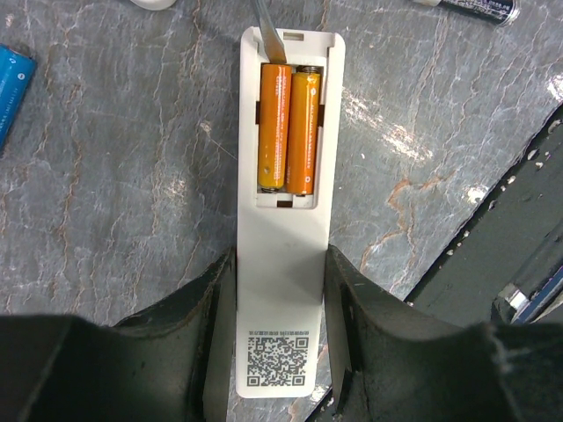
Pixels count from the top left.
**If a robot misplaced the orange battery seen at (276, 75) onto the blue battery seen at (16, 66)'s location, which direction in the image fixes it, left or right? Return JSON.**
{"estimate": "right"}

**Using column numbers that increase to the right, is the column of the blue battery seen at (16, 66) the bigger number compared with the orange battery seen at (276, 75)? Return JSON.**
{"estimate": "no"}

